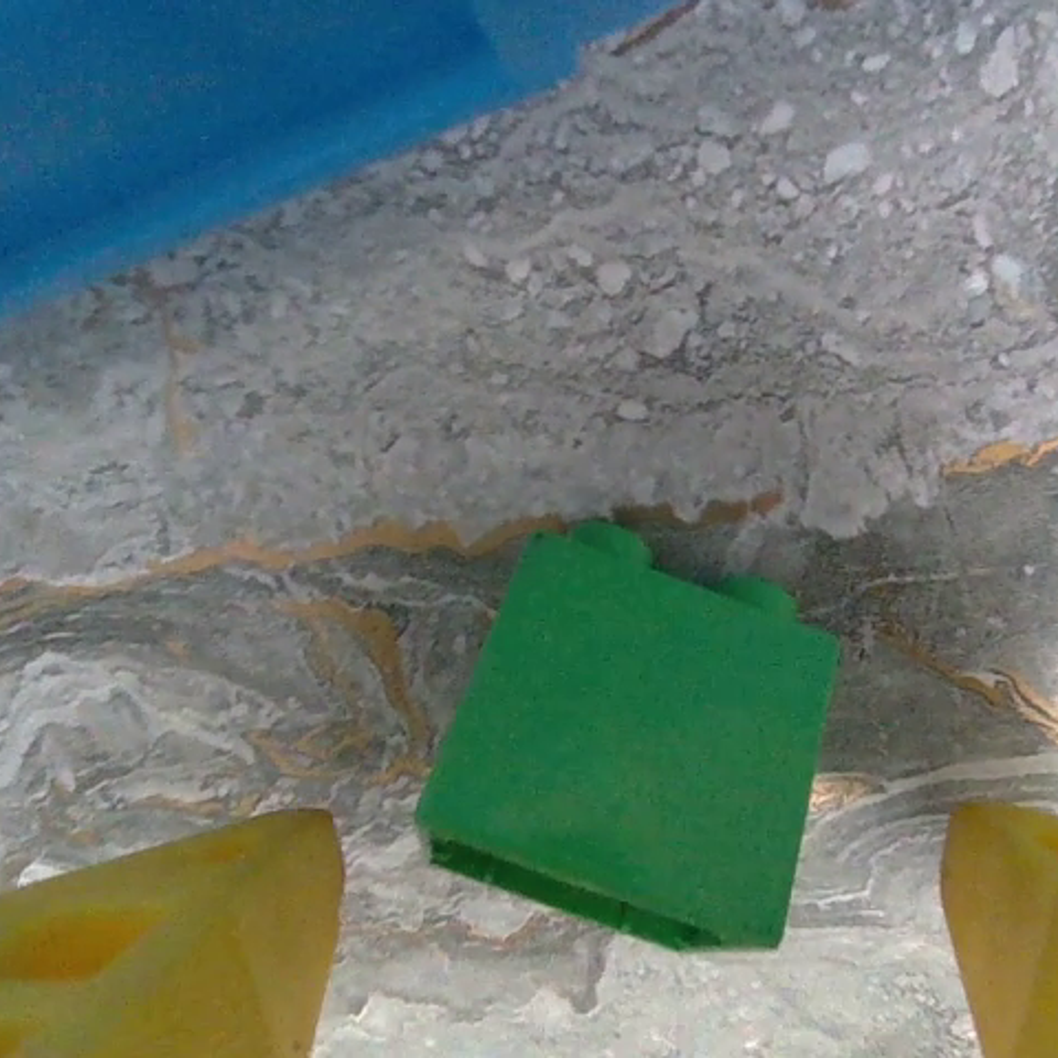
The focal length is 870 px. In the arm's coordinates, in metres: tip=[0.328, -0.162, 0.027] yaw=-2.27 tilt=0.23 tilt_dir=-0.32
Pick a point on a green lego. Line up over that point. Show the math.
Green lego: pixel (627, 765)
Where the gripper would land: (645, 804)
Error right in the picture ≈ 0.001 m
Error up in the picture ≈ 0.019 m
Picture right, in the arm's axes = (cos(yaw), sin(yaw)) = (cos(-2.27), sin(-2.27)) = (-0.644, -0.765)
Picture up, in the arm's axes = (-sin(yaw), cos(yaw)) = (0.765, -0.644)
Move = error right * picture right + error up * picture up = 0.001 * (-0.644, -0.765) + 0.019 * (0.765, -0.644) = (0.014, -0.013) m
Target = tip + move = (0.328, -0.162) + (0.014, -0.013) = (0.342, -0.175) m
Length of the move = sqrt(0.014^2 + (-0.013)^2) = 0.019 m
Lined up before moving (within 0.02 m)? 0.019 < 0.02, so yes
